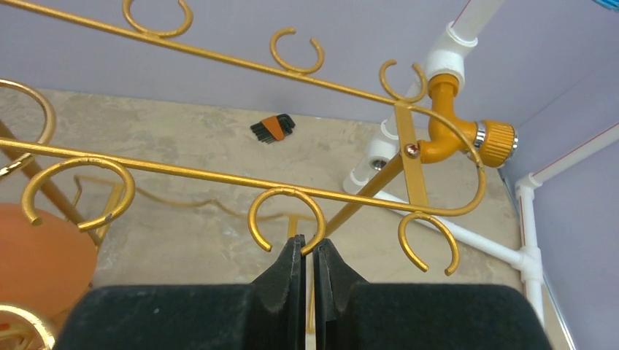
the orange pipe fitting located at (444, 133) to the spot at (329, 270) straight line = 20 centimetres
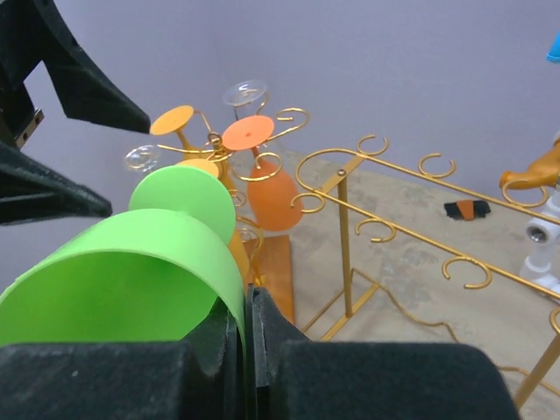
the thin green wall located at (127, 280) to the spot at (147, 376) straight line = 13 centimetres
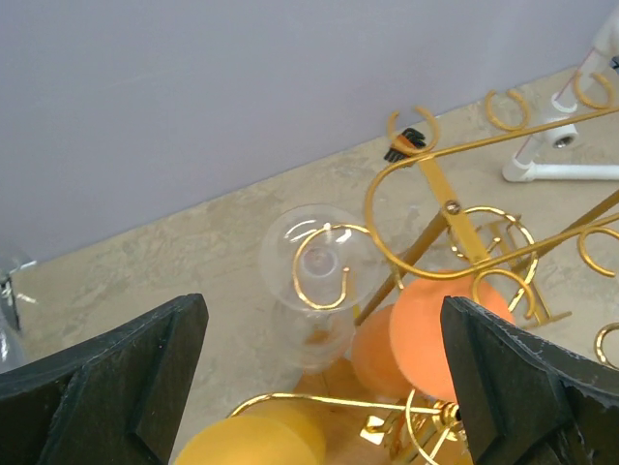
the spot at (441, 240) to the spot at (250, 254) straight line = 29 centimetres
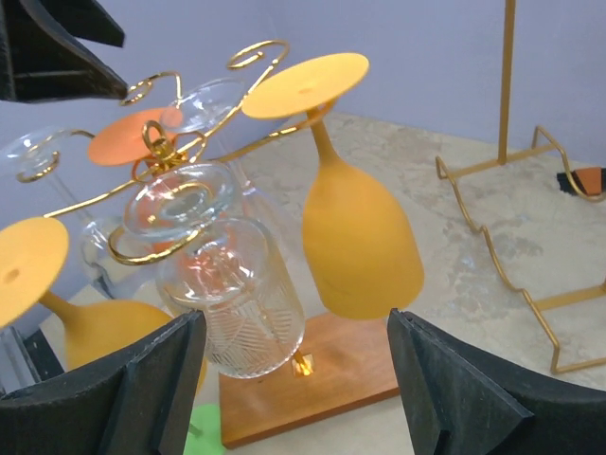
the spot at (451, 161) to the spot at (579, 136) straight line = 18 centimetres
